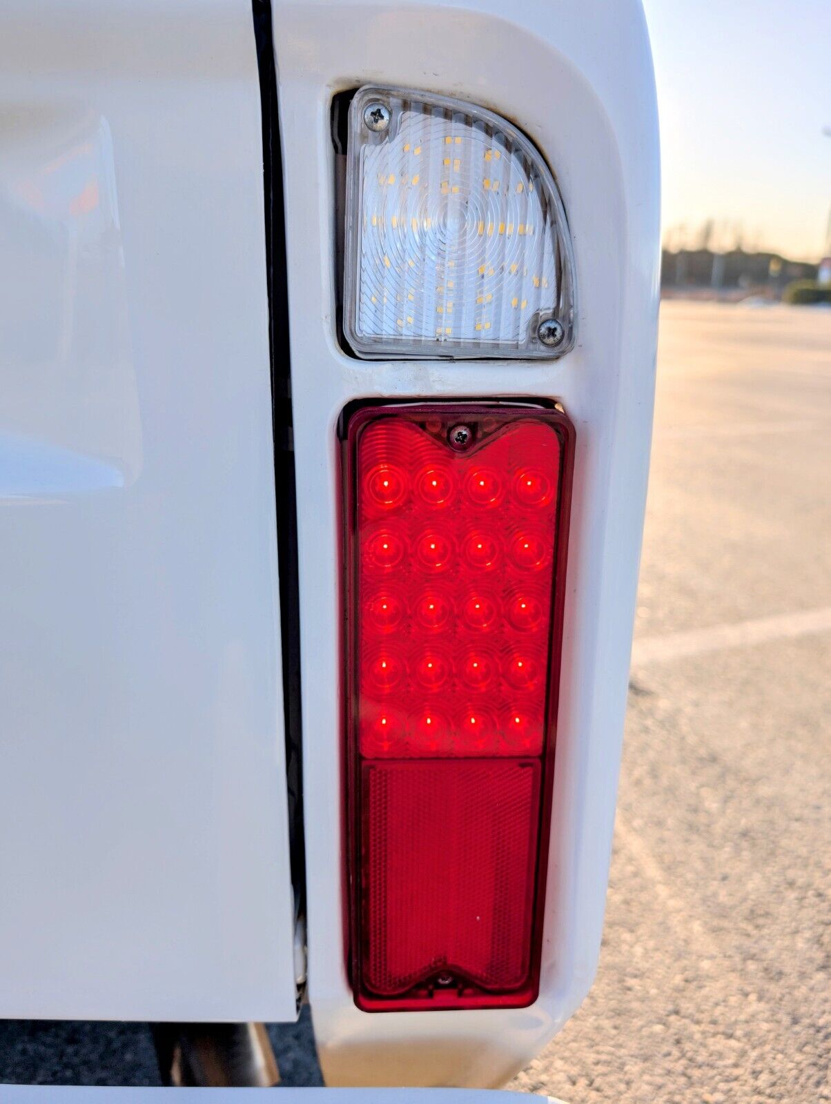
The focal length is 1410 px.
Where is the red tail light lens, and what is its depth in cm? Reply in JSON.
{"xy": [451, 695], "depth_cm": 64.8}
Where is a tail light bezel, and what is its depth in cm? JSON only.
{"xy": [351, 645], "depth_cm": 63.1}
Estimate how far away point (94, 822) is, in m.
0.637
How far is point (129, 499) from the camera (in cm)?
59.5
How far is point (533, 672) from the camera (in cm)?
64.5
